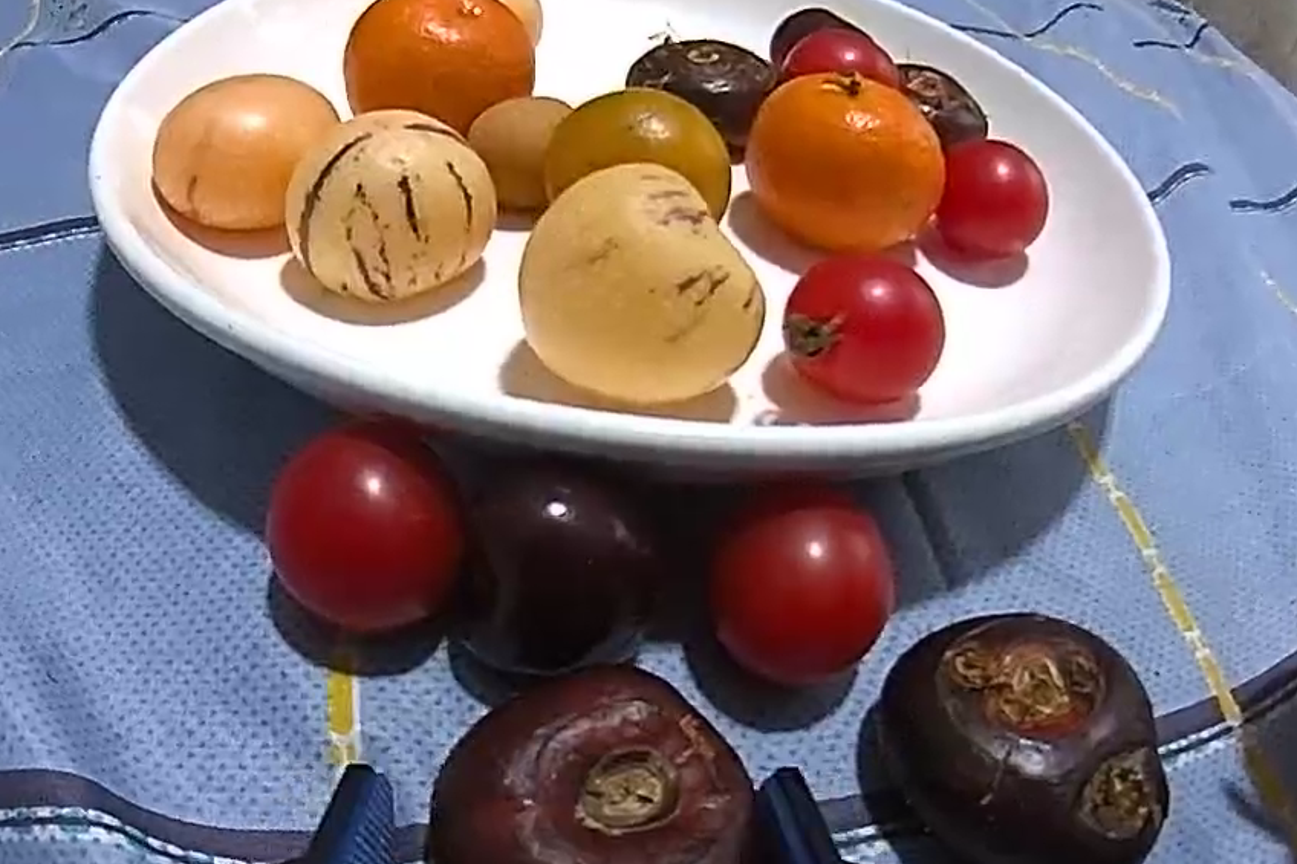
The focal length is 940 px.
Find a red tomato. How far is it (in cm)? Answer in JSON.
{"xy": [367, 539], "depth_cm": 12.8}
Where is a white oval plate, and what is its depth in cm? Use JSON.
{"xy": [1056, 324], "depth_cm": 18.3}
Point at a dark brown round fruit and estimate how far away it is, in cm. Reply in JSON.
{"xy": [1022, 753], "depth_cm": 11.4}
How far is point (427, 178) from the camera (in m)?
0.16
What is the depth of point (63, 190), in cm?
22.4
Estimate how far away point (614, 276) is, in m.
0.14
